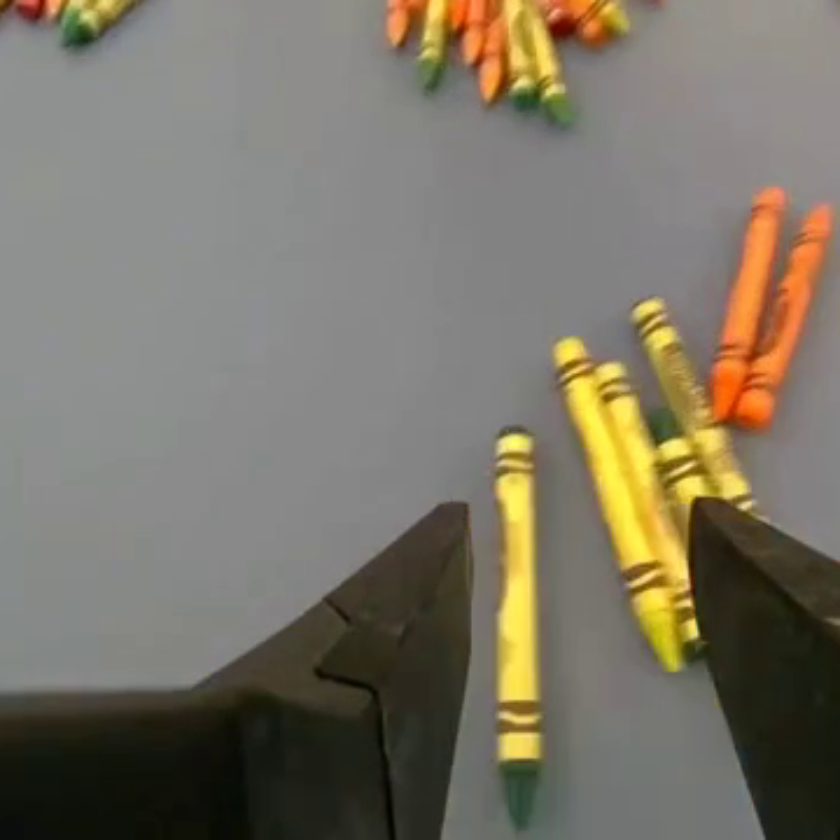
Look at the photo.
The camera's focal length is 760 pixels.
Which way along the left-right axis of the frame is the yellow-green crayon @ (614, 388) from the hand?
right
In the camera view, which horizontal direction from the yellow crayon @ (645, 582) is the gripper in?
left
Based on this camera view, which vertical direction (up or down) moves the gripper toward the yellow crayon @ (645, 582)?
down
With a forward move of 20 centimetres, do the fingertips end up beyond where they'd be level with the yellow-green crayon @ (614, 388)?
yes
